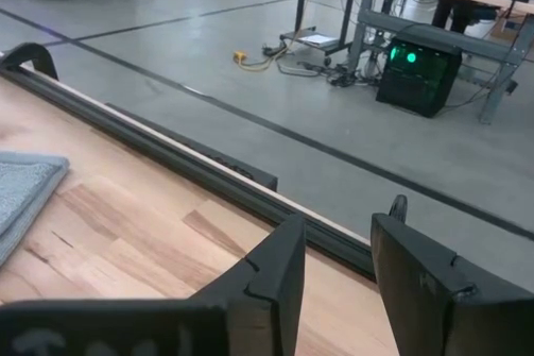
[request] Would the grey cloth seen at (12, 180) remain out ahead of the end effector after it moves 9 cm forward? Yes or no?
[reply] yes
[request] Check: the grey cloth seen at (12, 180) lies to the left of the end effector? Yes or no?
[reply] yes
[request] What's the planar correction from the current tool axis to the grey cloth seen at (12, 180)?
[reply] left by 28.8 cm, down by 7.0 cm
